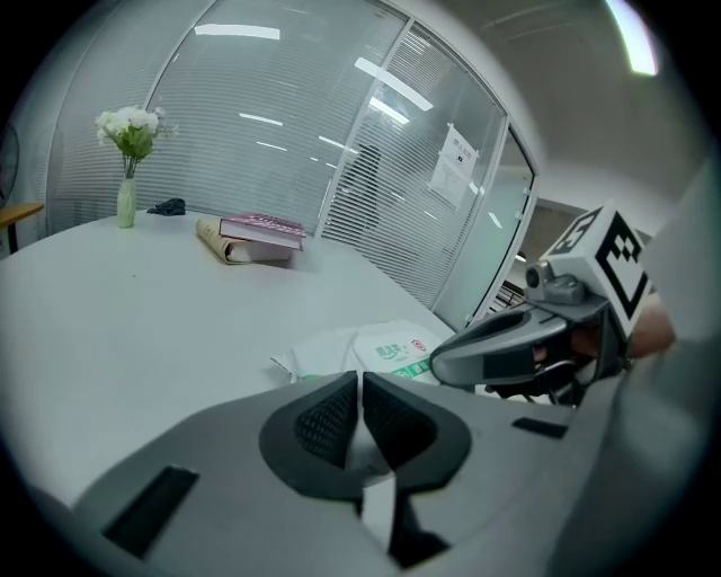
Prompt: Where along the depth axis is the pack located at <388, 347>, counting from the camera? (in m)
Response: About 0.147 m

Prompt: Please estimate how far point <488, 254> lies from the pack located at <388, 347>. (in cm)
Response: About 200.6 cm

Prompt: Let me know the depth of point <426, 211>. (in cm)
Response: About 99.9 cm

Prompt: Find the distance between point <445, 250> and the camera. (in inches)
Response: About 47.8 in

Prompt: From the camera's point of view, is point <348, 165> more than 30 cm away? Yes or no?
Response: Yes

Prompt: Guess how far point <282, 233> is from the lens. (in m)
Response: About 0.297 m

